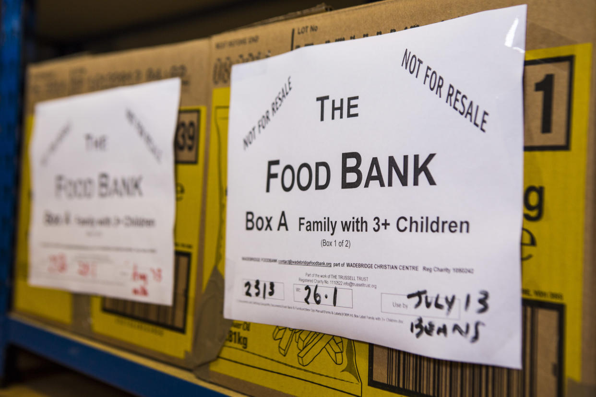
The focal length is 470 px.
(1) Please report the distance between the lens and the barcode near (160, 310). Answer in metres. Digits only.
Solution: 0.409
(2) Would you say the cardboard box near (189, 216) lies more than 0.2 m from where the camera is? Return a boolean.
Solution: true
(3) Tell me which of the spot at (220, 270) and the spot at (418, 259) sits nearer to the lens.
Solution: spot at (418, 259)
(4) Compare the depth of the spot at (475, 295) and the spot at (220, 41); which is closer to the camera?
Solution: spot at (475, 295)
